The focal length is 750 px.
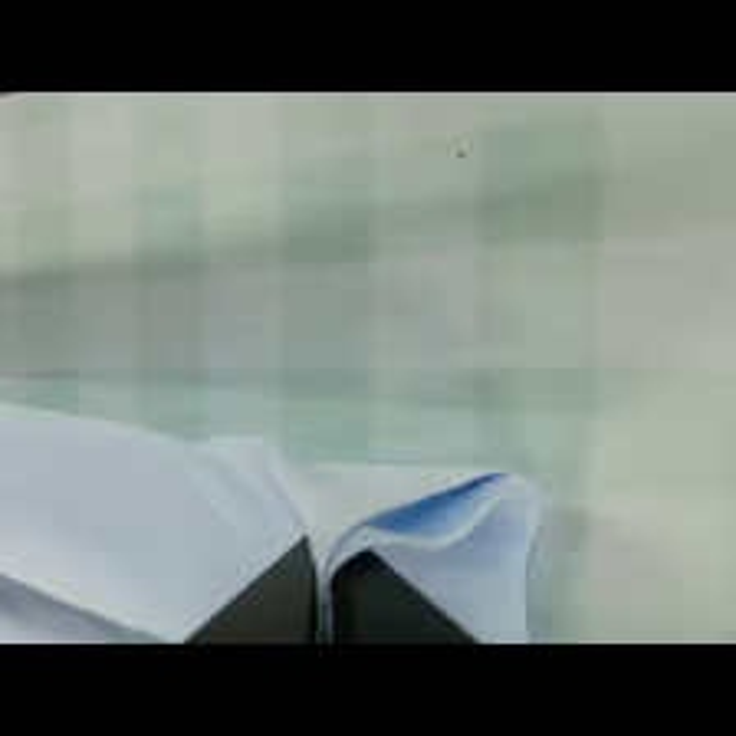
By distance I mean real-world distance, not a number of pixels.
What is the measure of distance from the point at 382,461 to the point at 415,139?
4.47 inches

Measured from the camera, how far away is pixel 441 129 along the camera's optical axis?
0.827 feet

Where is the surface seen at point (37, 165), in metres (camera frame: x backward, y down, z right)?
(-0.355, -0.115, -0.133)

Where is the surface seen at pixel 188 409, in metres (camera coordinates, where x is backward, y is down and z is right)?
(-0.324, 0.000, -0.056)

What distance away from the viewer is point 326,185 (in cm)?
27.7

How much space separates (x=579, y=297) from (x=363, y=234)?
0.262 feet

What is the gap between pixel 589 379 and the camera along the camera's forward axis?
0.767 ft

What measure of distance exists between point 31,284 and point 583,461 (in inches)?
10.69

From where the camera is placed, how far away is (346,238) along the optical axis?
0.275 m

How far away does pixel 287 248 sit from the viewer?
0.289m

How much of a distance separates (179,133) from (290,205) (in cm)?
6.4

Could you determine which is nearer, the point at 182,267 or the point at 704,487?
the point at 704,487

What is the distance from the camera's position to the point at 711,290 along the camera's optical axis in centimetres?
21.5

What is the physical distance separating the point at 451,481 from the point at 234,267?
122 millimetres

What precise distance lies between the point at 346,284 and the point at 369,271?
10 millimetres

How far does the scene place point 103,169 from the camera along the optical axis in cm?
33.4

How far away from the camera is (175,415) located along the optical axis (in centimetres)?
32.9

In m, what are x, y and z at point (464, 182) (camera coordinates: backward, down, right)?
(-0.250, -0.075, 0.048)

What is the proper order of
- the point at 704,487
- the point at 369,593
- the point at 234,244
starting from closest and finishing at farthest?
the point at 369,593 → the point at 704,487 → the point at 234,244

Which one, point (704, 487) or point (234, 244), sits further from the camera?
point (234, 244)

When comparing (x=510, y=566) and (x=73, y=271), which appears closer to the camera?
(x=510, y=566)

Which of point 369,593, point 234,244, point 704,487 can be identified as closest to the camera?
point 369,593

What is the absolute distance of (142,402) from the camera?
0.338 meters
